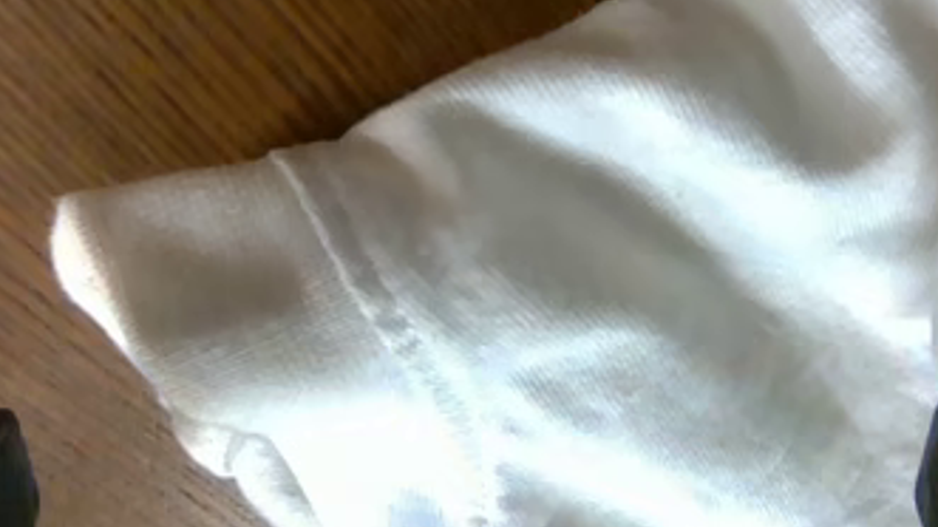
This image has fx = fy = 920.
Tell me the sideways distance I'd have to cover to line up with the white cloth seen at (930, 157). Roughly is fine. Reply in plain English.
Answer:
Approximately 0.05m to the right.
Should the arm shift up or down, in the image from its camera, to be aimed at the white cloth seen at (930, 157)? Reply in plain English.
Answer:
I'd say up.
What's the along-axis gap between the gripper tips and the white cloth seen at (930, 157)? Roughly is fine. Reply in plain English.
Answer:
0.01m or so.
